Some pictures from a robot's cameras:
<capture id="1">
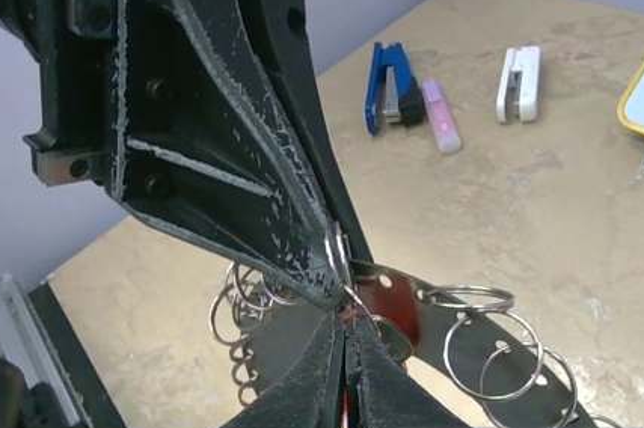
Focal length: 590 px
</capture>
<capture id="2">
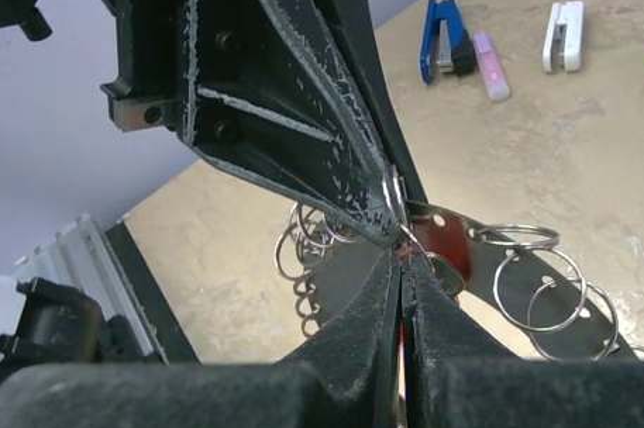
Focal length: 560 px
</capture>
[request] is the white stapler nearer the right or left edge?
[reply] right
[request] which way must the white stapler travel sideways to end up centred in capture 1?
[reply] left
